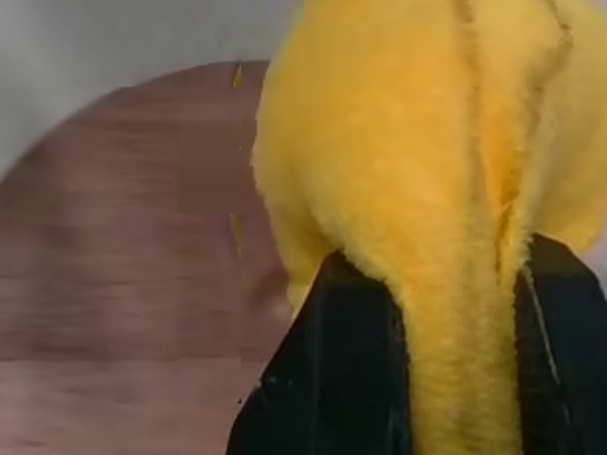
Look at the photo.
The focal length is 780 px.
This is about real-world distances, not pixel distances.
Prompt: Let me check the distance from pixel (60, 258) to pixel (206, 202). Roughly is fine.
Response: 3 centimeters

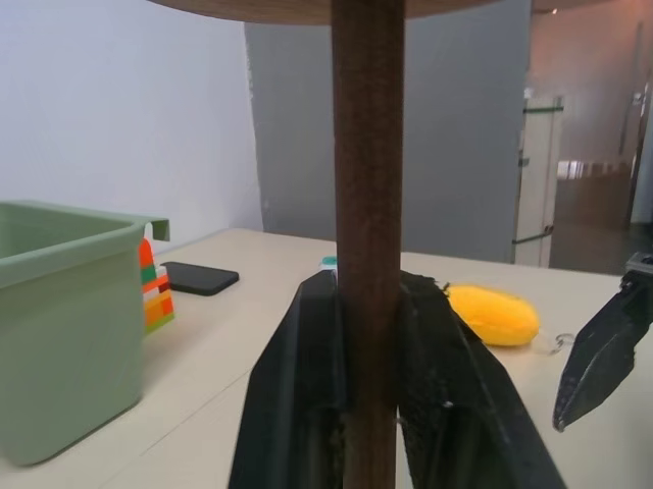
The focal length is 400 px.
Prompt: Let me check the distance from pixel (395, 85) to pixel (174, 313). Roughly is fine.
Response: 47 centimeters

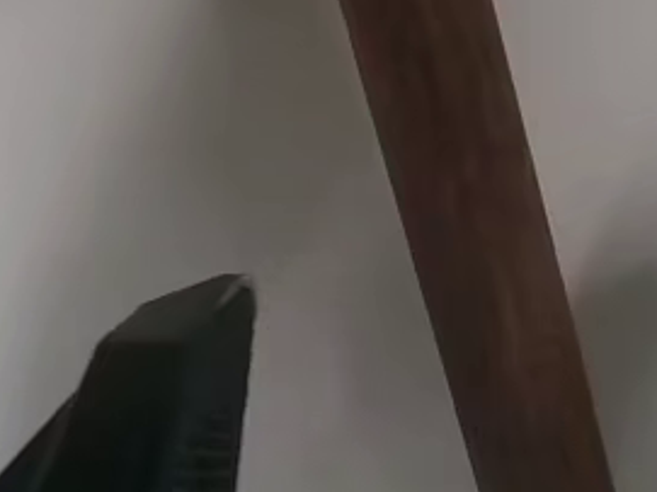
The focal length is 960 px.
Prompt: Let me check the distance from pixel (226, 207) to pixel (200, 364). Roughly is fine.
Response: 4 centimeters

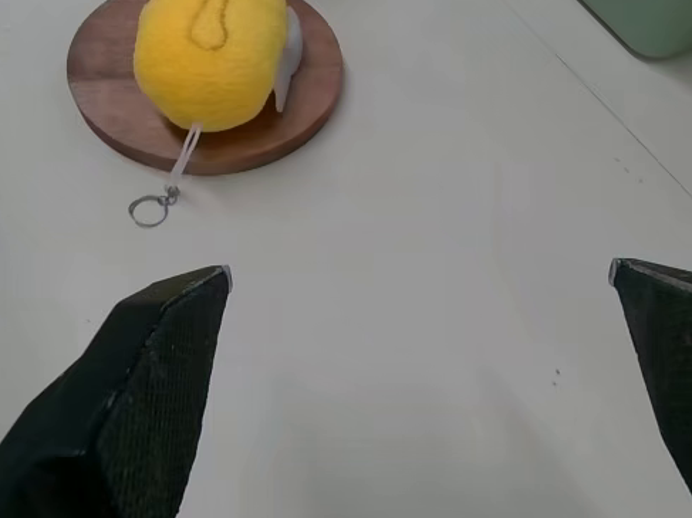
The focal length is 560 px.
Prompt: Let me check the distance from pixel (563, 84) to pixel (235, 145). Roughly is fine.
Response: 20 centimeters

